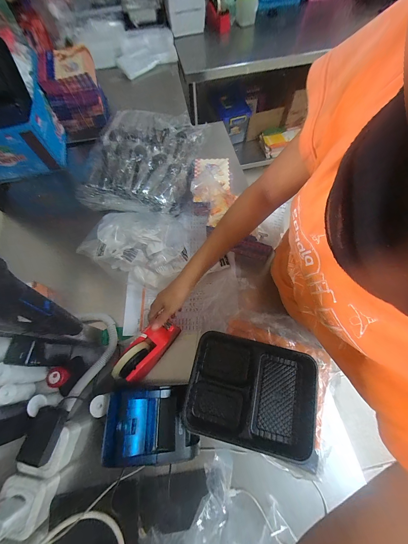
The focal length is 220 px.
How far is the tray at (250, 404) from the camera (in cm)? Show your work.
Endpoints: (188, 381), (316, 413)
Physical span ~ 24.5 cm
Apparent span = sqrt((316 - 188)**2 + (413 - 381)**2) = 132 px
Depth = focal length * physical span / apparent span = 220 * 24.5 / 132 = 40.8 cm
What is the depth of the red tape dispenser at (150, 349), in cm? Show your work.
Endpoints: (169, 323), (122, 380)
Physical span ~ 16.4 cm
Apparent span = sqrt((169 - 122)**2 + (380 - 323)**2) = 74 px
Depth = focal length * physical span / apparent span = 220 * 16.4 / 74 = 48.8 cm
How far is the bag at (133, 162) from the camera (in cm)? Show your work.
Endpoints: (78, 198), (202, 127)
Physical span ~ 43.7 cm
Apparent span = sqrt((202 - 78)**2 + (198 - 127)**2) = 143 px
Depth = focal length * physical span / apparent span = 220 * 43.7 / 143 = 67.2 cm
